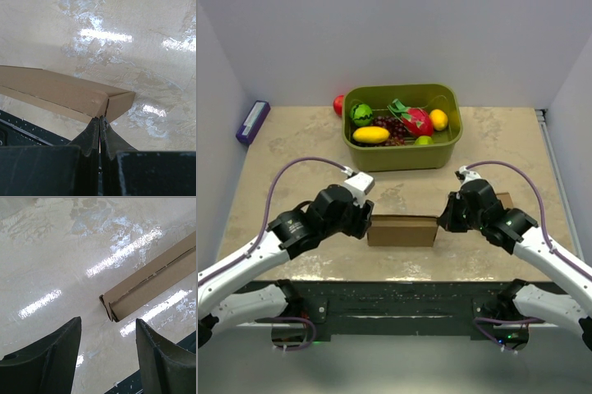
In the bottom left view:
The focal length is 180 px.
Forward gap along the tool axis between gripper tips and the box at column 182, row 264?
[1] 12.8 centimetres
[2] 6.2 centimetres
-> 2
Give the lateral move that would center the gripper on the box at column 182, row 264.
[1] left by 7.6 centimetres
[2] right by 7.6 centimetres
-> 2
